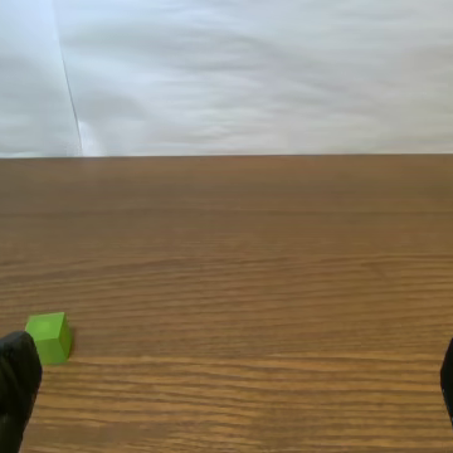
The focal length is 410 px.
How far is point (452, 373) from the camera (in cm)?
9.3
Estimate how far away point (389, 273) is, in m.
0.391
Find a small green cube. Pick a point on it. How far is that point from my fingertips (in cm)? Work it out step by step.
Where the fingertips would meet: at (242, 353), depth ≈ 9.8 cm
Small green cube: at (48, 329), depth ≈ 29.8 cm
Forward = object depth - fingertip depth = 29.8 - 9.8 = 20.0 cm
Right of the fingertips ≈ -14.1 cm
Down from the fingertips ≈ 4.3 cm
Distance = √(forward² + right² + down²) = √(20.0² + (-14.1)² + 4.3²) = 24.8 cm
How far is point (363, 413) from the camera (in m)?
0.270
